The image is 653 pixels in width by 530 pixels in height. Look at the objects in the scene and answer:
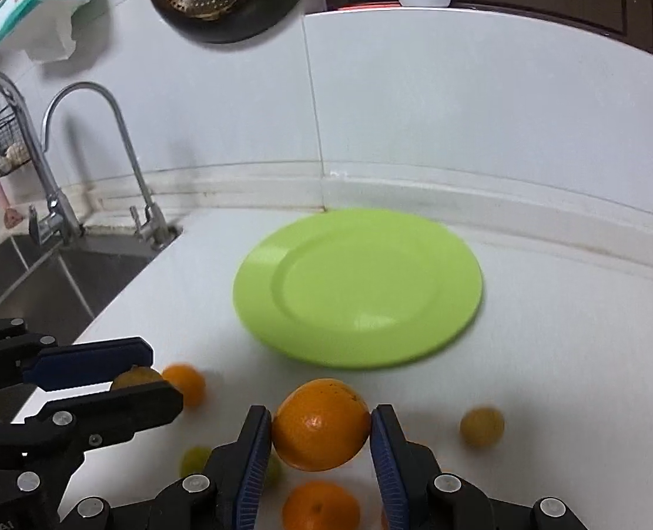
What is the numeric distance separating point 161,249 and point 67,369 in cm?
36.6

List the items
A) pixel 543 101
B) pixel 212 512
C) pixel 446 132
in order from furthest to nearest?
1. pixel 446 132
2. pixel 543 101
3. pixel 212 512

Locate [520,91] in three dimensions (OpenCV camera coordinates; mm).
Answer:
(194, -184, 301)

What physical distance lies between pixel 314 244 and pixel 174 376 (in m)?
0.200

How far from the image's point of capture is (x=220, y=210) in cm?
50.3

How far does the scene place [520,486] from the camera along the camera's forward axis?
0.534 ft

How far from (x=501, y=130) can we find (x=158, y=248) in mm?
449

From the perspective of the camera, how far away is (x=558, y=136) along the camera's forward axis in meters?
0.309

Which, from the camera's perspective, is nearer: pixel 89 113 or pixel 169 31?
pixel 169 31

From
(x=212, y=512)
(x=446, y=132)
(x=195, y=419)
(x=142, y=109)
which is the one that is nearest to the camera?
(x=212, y=512)

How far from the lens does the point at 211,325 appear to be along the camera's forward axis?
308 mm

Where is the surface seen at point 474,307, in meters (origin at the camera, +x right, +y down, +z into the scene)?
(0.114, 0.030, 0.263)

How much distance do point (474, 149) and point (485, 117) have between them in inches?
1.56

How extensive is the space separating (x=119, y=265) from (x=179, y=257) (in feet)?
0.410

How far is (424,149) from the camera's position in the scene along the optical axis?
15.00 inches

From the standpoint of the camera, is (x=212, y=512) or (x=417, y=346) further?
(x=417, y=346)

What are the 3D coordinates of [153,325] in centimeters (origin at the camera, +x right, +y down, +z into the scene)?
(-16.7, 5.4, 31.6)

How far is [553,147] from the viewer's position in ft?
1.043

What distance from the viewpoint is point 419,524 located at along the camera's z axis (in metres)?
0.057

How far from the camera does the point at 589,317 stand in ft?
0.871

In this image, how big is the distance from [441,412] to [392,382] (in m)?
0.041

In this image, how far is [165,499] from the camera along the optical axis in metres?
0.058
